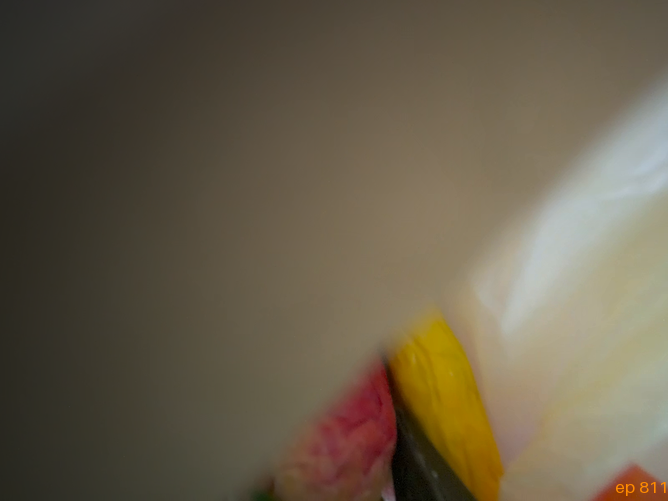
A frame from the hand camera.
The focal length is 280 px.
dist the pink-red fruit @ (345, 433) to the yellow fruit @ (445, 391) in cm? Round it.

3

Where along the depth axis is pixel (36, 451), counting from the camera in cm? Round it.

11

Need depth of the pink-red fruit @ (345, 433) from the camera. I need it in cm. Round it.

7

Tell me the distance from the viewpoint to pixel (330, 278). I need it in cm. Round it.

13

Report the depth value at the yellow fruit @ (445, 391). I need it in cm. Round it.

8

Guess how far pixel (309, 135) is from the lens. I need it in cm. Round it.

14

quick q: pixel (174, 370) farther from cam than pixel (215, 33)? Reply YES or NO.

NO

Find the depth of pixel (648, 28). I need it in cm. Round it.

16

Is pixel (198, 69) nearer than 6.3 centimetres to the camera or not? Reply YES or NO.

NO

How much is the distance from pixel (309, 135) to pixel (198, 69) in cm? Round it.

7

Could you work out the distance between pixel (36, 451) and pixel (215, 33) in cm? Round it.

20

